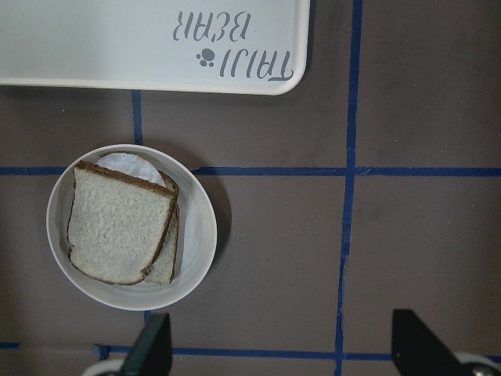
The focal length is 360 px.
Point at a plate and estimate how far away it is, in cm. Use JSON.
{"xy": [197, 218], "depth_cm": 42.9}
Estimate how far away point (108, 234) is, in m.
0.41
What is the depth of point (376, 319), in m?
0.45
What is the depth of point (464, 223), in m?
0.42
